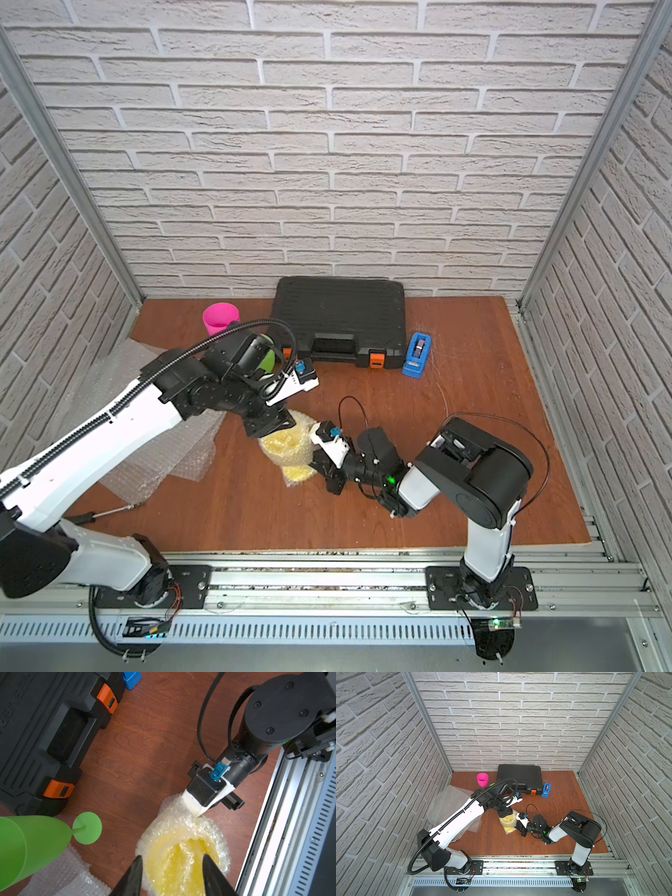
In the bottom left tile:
Find the left/right offset of the metal rail at (299, 827) relative to the tips of the gripper. (Unit: centimeters) Use a full sentence. To be in line with the metal rail at (299, 827), the fingertips should slide 29.5 cm to the right.
How far into the scene is the metal rail at (299, 827), counting from the camera (centimeters)? Use a full sentence. The picture puts the metal rail at (299, 827) at a depth of 29.3 cm.
